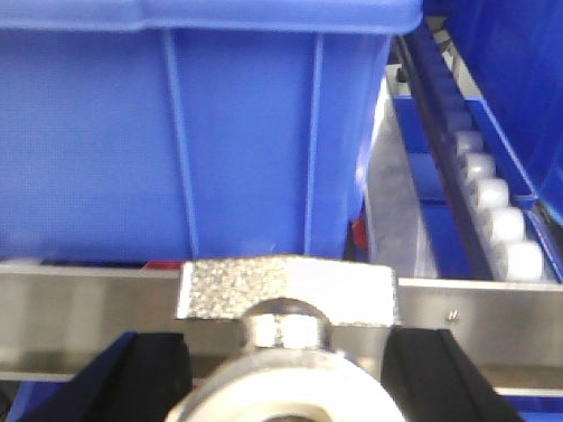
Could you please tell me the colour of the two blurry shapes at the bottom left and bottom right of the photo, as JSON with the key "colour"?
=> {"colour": "black"}
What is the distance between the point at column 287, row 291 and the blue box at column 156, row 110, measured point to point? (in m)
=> 0.197 meters.
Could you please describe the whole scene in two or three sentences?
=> A large blue plastic bin fills the upper left, behind a horizontal metal rail. On the right, a row of small white rollers runs along a dark rail, with more blue surfaces around it. At the bottom edge are two dark, blurry shapes with a rounded white part and a shiny metal piece between them.
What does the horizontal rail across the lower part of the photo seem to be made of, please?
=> Metal
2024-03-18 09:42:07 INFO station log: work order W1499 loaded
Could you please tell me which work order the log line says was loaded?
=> W1499
